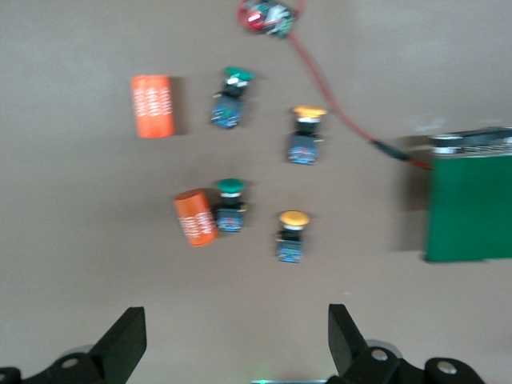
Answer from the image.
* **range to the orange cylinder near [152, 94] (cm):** 41
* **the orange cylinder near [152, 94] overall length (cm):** 8
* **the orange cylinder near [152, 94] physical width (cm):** 5
